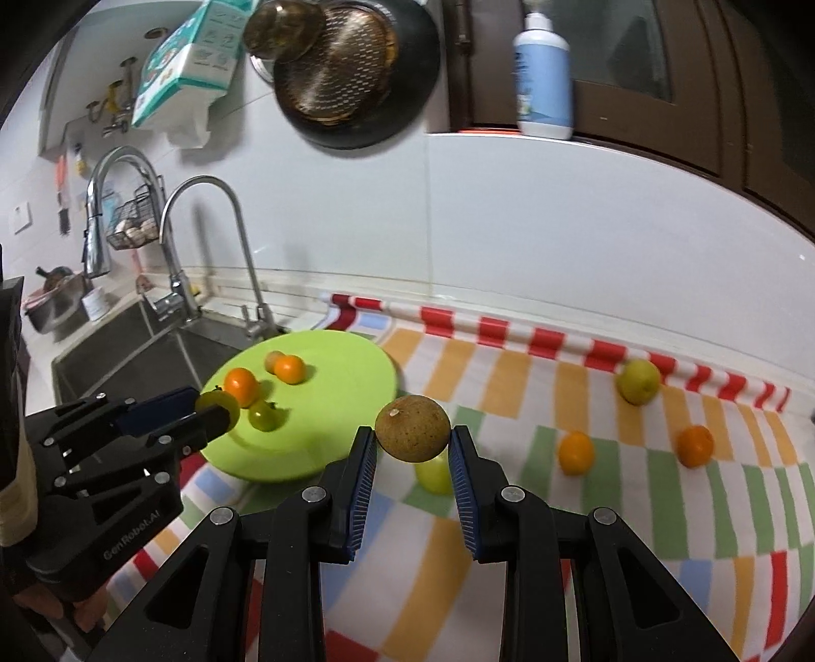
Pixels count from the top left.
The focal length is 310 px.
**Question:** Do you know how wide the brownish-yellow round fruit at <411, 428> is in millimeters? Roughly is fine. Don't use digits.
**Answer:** Twenty-seven millimetres.

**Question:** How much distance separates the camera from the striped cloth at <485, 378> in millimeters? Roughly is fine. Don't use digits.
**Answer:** Three hundred thirty-one millimetres.

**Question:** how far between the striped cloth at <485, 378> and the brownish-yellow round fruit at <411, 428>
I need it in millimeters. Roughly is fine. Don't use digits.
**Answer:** Two hundred thirty-seven millimetres.

